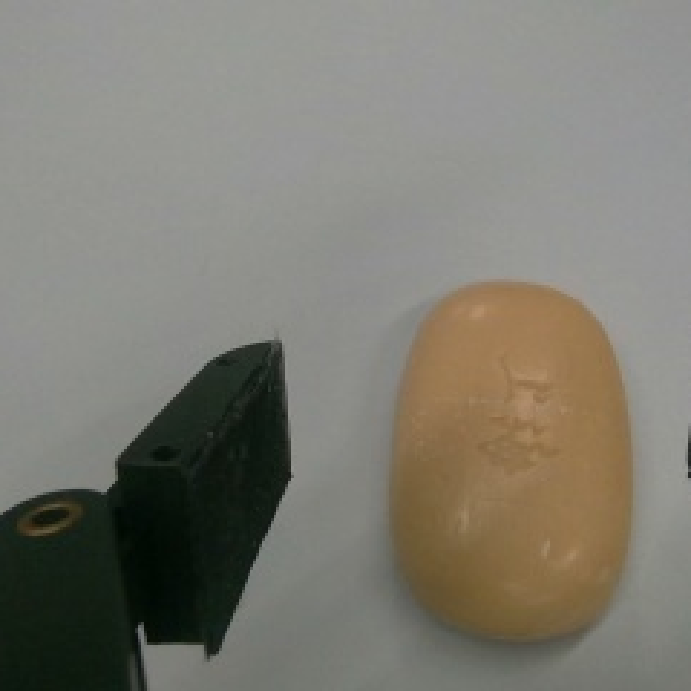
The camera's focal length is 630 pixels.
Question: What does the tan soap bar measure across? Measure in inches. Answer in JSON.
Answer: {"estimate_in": 2.2}

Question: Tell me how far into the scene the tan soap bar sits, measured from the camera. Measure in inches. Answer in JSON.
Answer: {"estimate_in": 5.5}

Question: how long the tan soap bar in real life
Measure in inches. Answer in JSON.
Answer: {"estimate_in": 3.4}

